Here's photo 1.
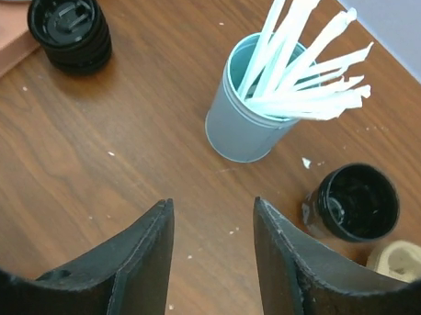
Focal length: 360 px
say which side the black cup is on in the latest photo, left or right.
Right
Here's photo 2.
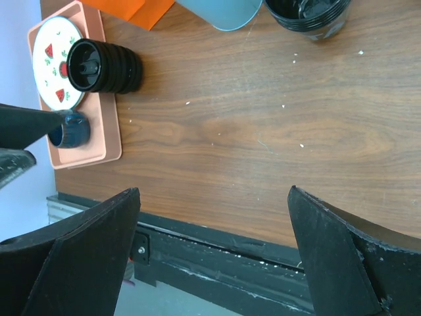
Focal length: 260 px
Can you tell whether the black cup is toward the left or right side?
Left
